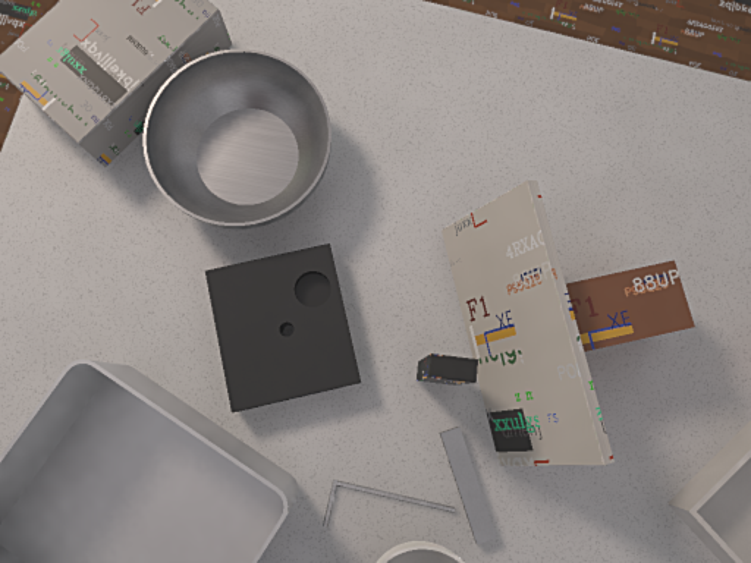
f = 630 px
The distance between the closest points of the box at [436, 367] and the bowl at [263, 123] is 12.1 cm.
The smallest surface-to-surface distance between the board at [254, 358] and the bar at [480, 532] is 5.9 cm.
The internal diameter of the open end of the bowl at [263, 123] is 11.4 cm.
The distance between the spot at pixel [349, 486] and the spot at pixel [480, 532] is 8.5 cm.
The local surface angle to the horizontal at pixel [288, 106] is 37°.
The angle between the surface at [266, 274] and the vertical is 90°.
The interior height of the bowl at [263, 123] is 3.5 cm.
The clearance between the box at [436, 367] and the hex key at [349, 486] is 7.1 cm.
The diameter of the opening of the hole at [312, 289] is 2.3 cm.
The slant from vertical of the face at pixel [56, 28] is 90°.
